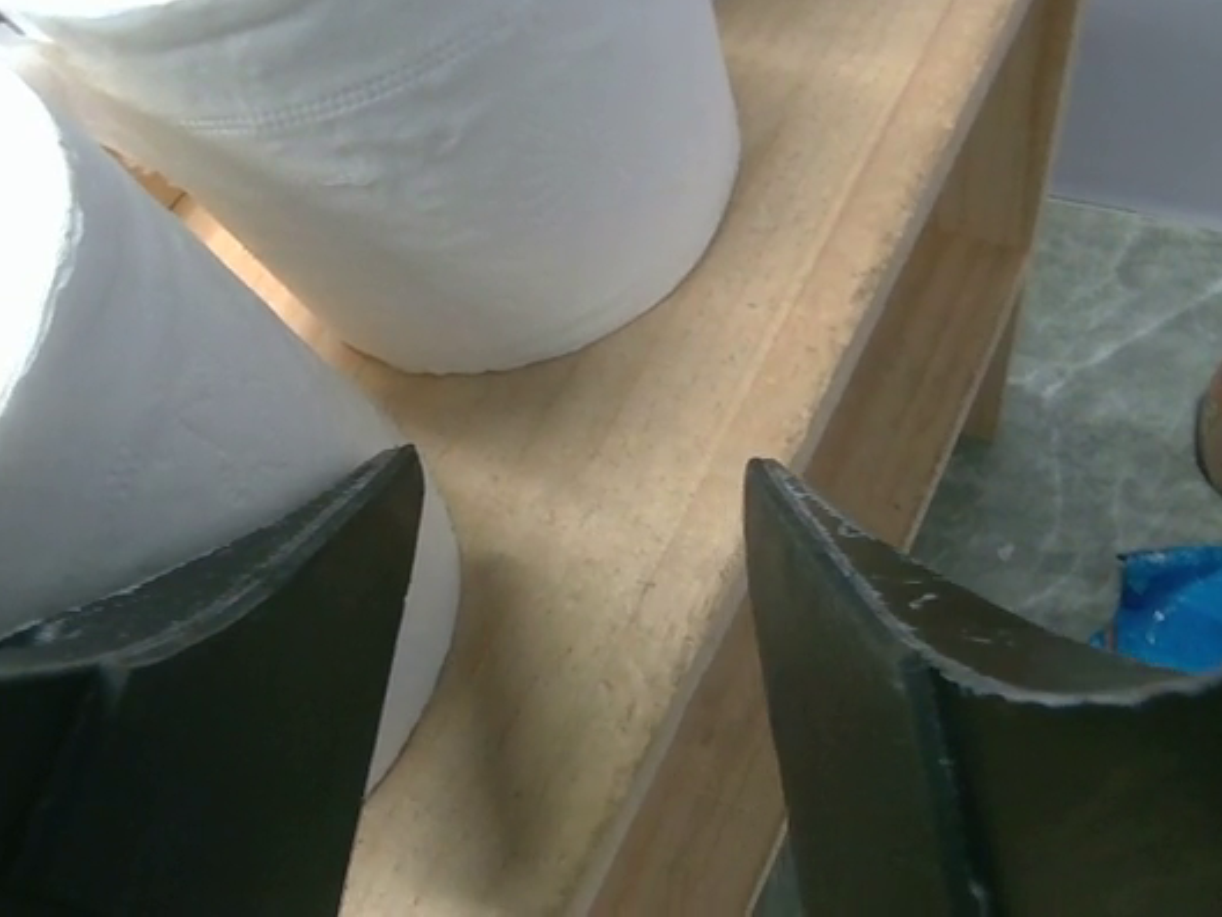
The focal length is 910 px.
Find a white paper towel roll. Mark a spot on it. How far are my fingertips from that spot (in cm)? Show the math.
Where the fingertips would meet: pixel (578, 474), depth ≈ 14.9 cm
White paper towel roll: pixel (415, 42), depth ≈ 11.6 cm
Ahead = object depth - fingertip depth = 11.6 - 14.9 = -3.3 cm
Right of the fingertips ≈ -2.0 cm
Down from the fingertips ≈ -5.9 cm
Total distance = √(ahead² + right² + down²) = √((-3.3)² + (-2.0)² + (-5.9)²) = 7.0 cm
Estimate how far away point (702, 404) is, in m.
0.18
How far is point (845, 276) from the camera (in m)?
0.18
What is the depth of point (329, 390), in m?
0.14
